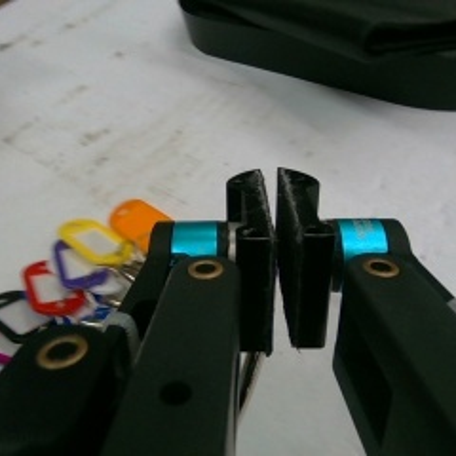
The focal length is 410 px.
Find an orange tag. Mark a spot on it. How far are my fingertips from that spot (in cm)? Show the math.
Where the fingertips would meet: pixel (268, 251), depth ≈ 11.2 cm
Orange tag: pixel (137, 217), depth ≈ 20.9 cm
Forward = object depth - fingertip depth = 20.9 - 11.2 = 9.7 cm
Right of the fingertips ≈ -5.8 cm
Down from the fingertips ≈ -1.1 cm
Total distance = √(forward² + right² + down²) = √(9.7² + (-5.8)² + (-1.1)²) = 11.4 cm
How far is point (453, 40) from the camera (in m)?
0.207
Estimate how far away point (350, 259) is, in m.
0.078
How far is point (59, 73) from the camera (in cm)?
35.7
